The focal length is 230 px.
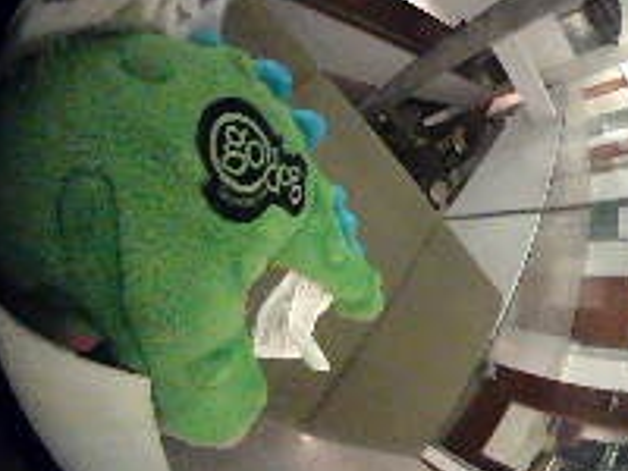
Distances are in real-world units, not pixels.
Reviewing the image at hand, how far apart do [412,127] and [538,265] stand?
4.46 meters

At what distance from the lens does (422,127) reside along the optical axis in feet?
16.10

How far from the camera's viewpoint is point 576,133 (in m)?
2.10

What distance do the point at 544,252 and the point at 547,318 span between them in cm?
75.6

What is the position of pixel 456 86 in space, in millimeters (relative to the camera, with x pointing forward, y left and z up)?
(4254, -3223, 3635)

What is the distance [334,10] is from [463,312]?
4.87 m

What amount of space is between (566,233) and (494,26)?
143.05 inches

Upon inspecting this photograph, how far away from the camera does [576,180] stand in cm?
180.8

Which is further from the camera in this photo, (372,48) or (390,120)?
(390,120)

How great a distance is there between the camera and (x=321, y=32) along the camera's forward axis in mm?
3523

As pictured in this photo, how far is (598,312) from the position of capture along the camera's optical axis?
1408mm

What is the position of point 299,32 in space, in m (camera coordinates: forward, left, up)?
(3.464, 0.550, 3.572)

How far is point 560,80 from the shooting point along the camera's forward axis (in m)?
2.72

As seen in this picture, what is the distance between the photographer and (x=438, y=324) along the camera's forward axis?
0.67 meters

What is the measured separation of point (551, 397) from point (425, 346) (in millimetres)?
1424

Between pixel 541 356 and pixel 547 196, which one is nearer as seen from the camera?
pixel 541 356

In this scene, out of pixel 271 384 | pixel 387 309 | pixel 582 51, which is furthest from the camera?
pixel 582 51

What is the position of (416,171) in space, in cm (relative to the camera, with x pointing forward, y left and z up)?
(465.6, -215.8, 139.7)

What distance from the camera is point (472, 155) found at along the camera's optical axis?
13.720 ft

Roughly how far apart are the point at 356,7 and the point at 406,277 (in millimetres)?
5182

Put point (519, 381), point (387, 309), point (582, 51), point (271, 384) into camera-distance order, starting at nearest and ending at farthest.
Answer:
point (271, 384), point (387, 309), point (519, 381), point (582, 51)

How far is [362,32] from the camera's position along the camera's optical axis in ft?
11.40

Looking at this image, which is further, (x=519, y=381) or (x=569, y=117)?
(x=569, y=117)
